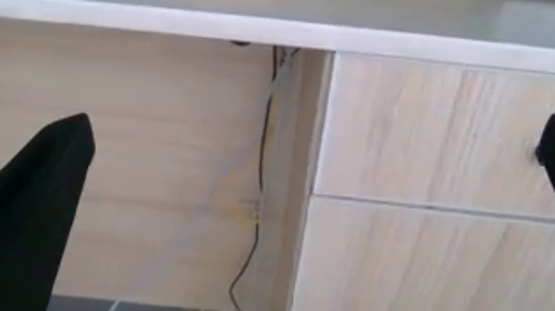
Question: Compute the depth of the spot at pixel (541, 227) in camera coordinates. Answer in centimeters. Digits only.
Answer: 47.5

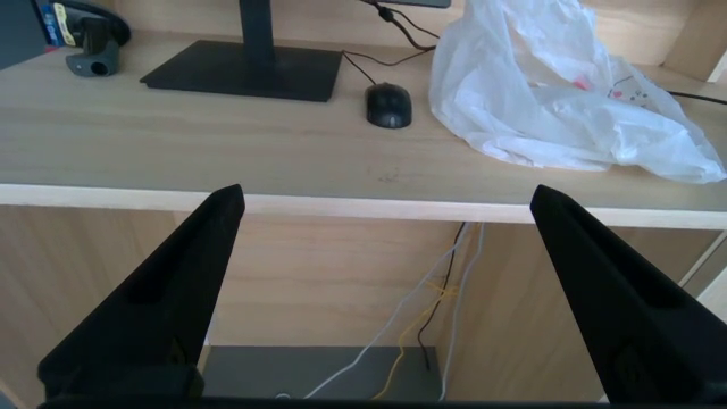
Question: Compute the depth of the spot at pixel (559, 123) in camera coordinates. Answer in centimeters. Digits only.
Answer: 32.7

